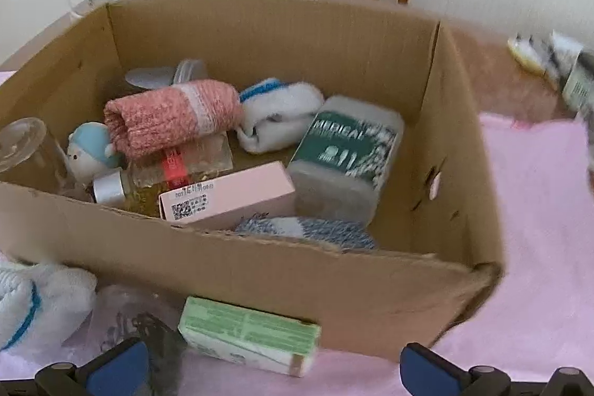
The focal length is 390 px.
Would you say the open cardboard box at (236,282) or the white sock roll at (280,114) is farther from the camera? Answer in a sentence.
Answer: Seen from the camera, of the open cardboard box at (236,282) and the white sock roll at (280,114) the further one is the white sock roll.
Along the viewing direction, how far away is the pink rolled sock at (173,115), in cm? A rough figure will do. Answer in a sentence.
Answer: The z-distance from the camera to the pink rolled sock at (173,115) is 23 centimetres.
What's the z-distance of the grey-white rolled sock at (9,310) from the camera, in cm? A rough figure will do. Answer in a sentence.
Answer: Seen from the camera, the grey-white rolled sock at (9,310) lies at a depth of 15 centimetres.
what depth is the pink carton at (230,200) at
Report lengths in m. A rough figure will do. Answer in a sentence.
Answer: The camera sees the pink carton at (230,200) at a depth of 0.22 metres.
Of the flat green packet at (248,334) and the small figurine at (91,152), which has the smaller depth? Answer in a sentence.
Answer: Between the flat green packet at (248,334) and the small figurine at (91,152), the one that comes first in depth is the flat green packet.
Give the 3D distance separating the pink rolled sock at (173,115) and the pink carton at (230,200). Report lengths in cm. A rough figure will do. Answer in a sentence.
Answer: From the pink rolled sock at (173,115) to the pink carton at (230,200) it is 7 centimetres.
